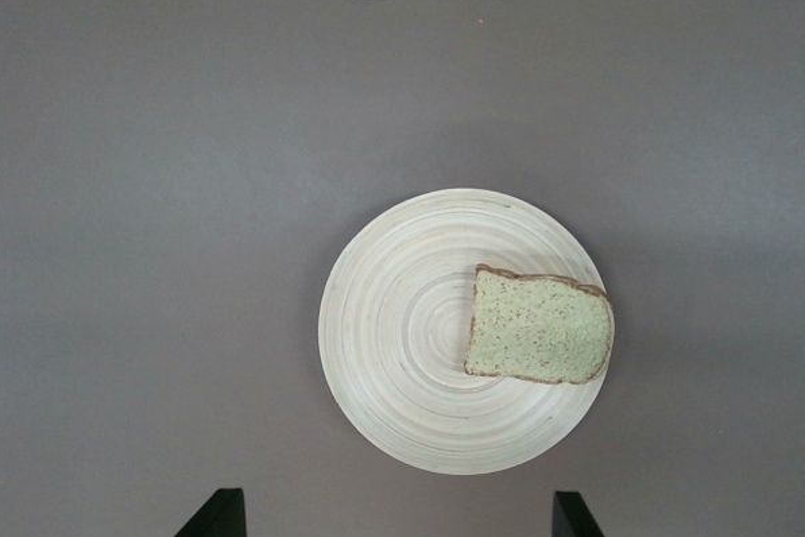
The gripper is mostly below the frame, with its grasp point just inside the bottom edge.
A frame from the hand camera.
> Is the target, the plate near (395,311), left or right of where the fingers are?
left
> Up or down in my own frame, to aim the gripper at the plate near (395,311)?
up
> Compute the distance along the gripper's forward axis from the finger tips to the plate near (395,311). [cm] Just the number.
40.1
